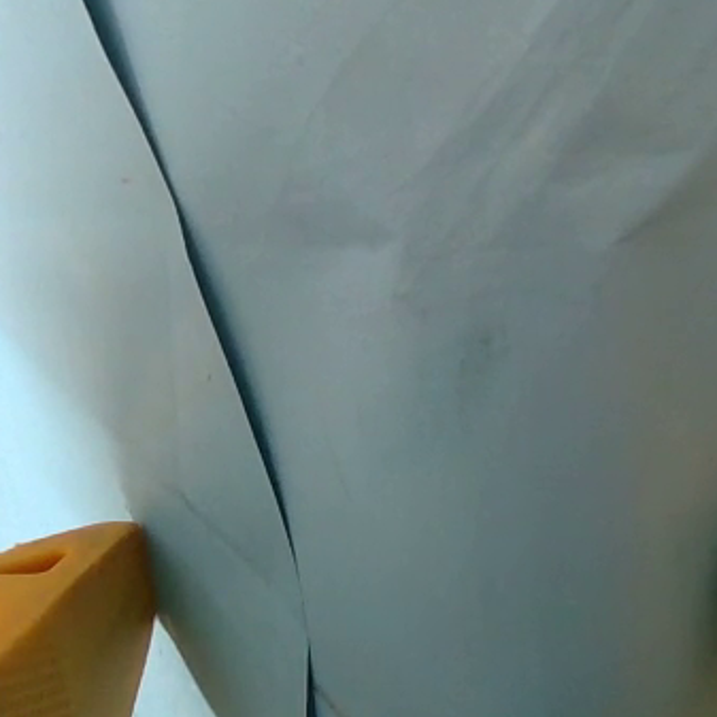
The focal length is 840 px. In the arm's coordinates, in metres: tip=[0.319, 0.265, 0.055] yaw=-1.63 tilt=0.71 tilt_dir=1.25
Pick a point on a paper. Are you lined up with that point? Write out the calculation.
Paper: pixel (492, 184)
Where the gripper would land, going straight down: (450, 563)
Offset right in the image ≈ 0.004 m
Offset up in the image ≈ 0.043 m
Image right, in the arm's axes = (cos(yaw), sin(yaw)) = (cos(-1.63), sin(-1.63)) = (-0.059, -0.998)
Image up, in the arm's axes = (-sin(yaw), cos(yaw)) = (0.998, -0.059)
Move = offset right · image right + offset up · image up = 0.004 · (-0.059, -0.998) + 0.043 · (0.998, -0.059) = (0.043, -0.007) m
Target = tip + move = (0.319, 0.265) + (0.043, -0.007) = (0.362, 0.258) m
Length of the move = √(0.043² + (-0.007)²) = 0.044 m
Lined up (within 0.02 m)? 0.044 ≥ 0.02, so no
